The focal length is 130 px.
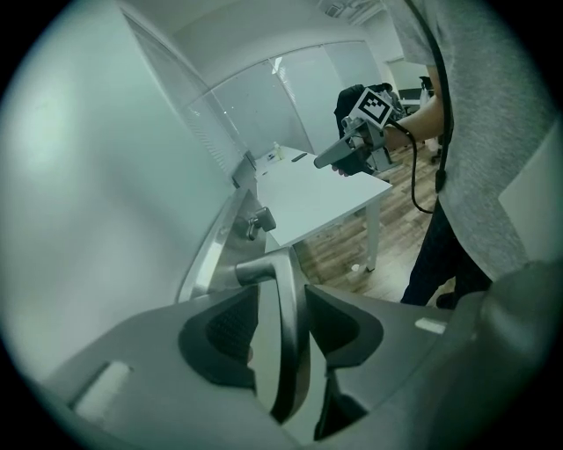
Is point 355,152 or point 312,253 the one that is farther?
point 312,253

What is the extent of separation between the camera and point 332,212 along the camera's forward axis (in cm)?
48.2

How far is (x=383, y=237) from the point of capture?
946 millimetres

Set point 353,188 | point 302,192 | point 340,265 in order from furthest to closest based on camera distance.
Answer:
1. point 340,265
2. point 302,192
3. point 353,188

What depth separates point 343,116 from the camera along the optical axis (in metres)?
1.125

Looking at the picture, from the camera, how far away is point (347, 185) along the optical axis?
0.548 m

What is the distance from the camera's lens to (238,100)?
1.745m

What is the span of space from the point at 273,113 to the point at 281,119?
17.9cm

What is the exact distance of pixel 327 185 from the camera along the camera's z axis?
63.0 centimetres

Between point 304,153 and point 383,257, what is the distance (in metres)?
1.147

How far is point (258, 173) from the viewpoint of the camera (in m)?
1.444

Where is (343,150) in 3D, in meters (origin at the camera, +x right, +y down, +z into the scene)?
(0.124, -0.141, 0.235)

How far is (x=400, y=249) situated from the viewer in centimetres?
80.1

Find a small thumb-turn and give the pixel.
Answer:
(257, 221)

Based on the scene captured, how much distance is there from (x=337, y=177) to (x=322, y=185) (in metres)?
0.097

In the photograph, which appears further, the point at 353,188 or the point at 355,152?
the point at 353,188

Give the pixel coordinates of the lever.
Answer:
(269, 267)

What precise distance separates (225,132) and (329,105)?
2148 mm

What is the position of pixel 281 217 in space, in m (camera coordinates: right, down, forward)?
(0.000, -0.013, 0.611)
